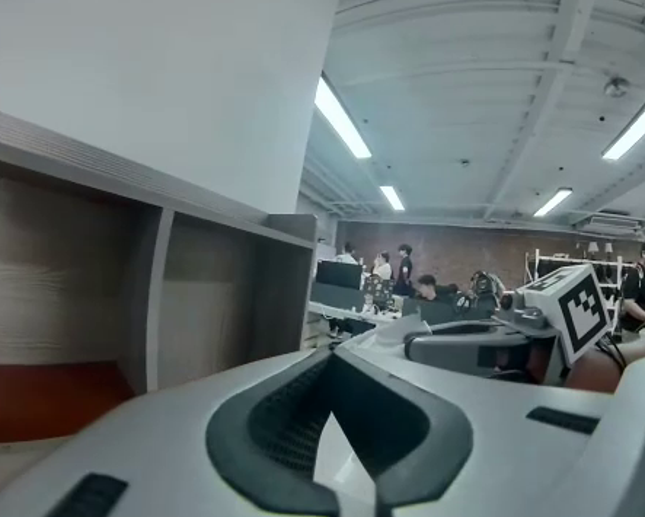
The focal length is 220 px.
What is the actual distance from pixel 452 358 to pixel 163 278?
1.225 ft

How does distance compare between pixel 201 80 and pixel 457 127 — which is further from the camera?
pixel 457 127

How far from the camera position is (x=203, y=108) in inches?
11.38

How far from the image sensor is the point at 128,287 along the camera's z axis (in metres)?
0.200

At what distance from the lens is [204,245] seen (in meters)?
0.345

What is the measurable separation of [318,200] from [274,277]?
401.4cm

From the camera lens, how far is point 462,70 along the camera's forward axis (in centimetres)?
122.3

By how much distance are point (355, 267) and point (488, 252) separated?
3.254 metres

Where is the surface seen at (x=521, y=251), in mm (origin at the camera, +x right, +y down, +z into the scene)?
(4059, -62, 3543)

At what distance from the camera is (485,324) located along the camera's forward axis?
0.663 ft

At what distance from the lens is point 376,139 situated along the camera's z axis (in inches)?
99.93

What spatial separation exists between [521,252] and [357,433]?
5.323 meters

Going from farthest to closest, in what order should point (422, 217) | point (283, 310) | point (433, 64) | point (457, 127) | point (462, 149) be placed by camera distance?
point (422, 217)
point (462, 149)
point (457, 127)
point (433, 64)
point (283, 310)

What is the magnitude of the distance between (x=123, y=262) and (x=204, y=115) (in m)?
0.260

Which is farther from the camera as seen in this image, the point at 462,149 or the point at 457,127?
the point at 462,149

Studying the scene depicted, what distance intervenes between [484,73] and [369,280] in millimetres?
2370

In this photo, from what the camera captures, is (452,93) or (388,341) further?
(452,93)

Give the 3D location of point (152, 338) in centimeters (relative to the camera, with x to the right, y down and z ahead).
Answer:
(-15.5, 7.6, 16.8)

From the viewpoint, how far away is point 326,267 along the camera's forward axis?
2777 millimetres

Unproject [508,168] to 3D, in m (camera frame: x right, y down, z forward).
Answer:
(2.495, -1.157, 2.233)

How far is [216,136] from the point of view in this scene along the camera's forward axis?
0.324 meters

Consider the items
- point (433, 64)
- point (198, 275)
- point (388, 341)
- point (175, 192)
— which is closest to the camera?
point (388, 341)

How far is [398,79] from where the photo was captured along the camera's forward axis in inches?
59.15
